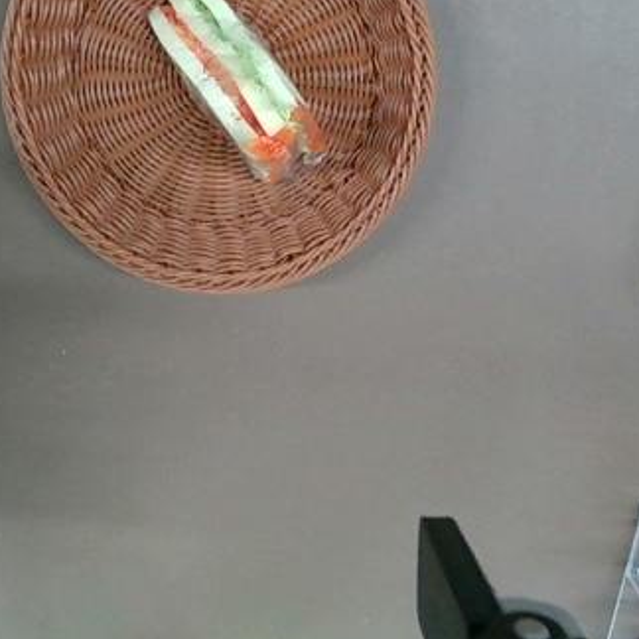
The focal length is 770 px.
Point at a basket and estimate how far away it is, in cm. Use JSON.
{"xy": [125, 156], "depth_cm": 56.8}
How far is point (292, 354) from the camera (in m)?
0.615
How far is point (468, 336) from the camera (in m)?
0.614
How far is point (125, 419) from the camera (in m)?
0.625
